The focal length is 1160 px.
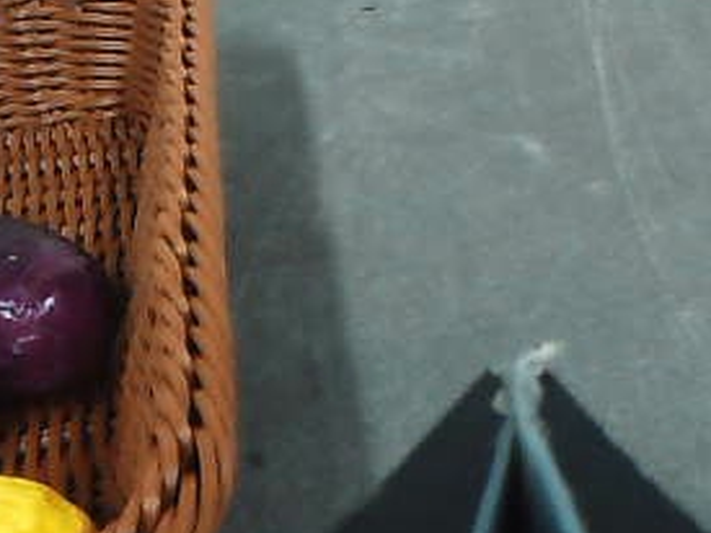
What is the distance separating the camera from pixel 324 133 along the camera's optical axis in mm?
414

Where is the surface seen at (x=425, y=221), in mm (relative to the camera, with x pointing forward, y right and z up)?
(364, 21, 14)

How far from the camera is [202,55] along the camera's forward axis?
34.0 cm

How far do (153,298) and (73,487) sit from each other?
0.184ft

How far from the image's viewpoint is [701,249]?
0.333 metres

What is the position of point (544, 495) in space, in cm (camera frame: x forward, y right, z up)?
(10.4, 1.7, -2.0)

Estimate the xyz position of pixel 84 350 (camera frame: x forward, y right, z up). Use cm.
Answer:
(28.8, -6.2, -1.9)

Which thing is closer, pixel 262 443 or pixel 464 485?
pixel 464 485

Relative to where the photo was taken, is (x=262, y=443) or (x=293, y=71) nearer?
(x=262, y=443)

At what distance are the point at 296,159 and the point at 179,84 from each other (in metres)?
0.082

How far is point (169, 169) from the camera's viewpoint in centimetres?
29.4

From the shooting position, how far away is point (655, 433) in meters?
0.282

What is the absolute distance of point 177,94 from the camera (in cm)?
32.2

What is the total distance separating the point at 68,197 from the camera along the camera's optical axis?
1.287 ft

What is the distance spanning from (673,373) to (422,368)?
66mm

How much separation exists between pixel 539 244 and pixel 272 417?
0.315 feet

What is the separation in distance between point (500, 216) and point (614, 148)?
51 mm

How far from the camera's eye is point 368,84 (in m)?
0.437

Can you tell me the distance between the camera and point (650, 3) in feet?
1.508

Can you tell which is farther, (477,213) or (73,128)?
(73,128)

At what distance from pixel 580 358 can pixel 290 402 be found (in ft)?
0.250

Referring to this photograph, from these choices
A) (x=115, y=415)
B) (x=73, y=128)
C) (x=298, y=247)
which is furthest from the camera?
(x=73, y=128)

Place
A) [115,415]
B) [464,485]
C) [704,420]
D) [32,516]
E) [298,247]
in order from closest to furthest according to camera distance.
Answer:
[464,485], [32,516], [704,420], [115,415], [298,247]
